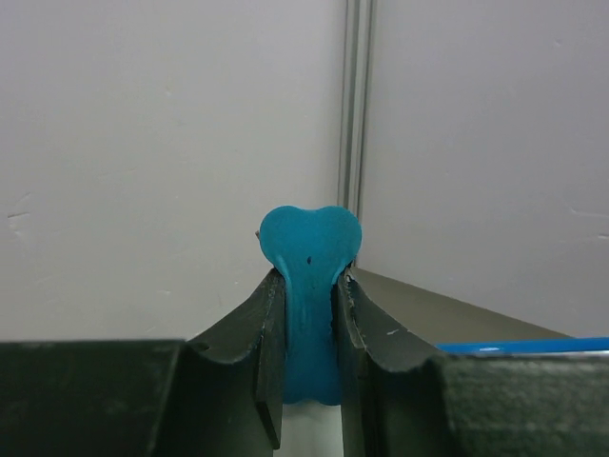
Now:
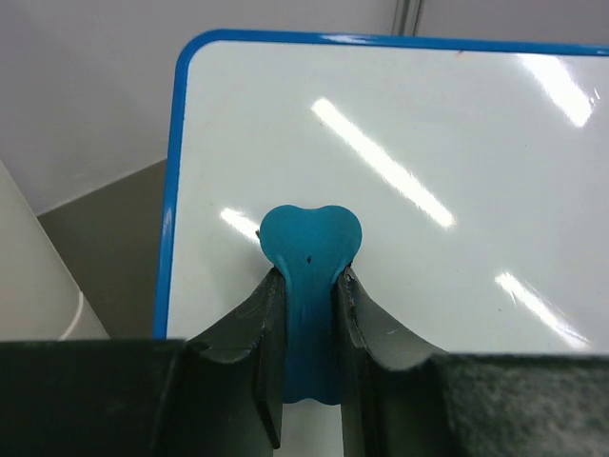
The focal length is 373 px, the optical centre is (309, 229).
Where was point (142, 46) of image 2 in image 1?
[50, 297]
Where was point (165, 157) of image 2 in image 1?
hidden
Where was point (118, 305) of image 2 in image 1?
out of view
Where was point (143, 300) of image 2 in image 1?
out of view
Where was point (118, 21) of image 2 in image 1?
[22, 280]
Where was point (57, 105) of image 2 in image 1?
out of view
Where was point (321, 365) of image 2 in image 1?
moved
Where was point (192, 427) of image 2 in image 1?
on the gripper
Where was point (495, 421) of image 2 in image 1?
on the gripper
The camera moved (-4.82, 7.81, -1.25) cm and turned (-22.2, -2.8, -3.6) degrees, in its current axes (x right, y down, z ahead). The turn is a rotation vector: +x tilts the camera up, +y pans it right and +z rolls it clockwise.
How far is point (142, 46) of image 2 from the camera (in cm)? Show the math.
Match in image 1: (50, 297)
Lens distortion: small
With the camera's turn undone = (50, 297) rotated by (22.2, 2.8, 3.6) degrees = (74, 135)
Parallax in y = 135 - 46 = 89 px
Pixels from centre = 135 - 229 = -94 px
Depth = (focal length × move down - pixels from centre × move ahead) / parallax = (373 × 7.81 - (-94) × (-1.25)) / 89 = (2913.13 - 117.5) / 89 = 2795.63 / 89 = 31.4 cm
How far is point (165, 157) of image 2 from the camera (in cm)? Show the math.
Match in image 1: hidden, so can't triangulate
Estimated depth ≈ 37.0 cm
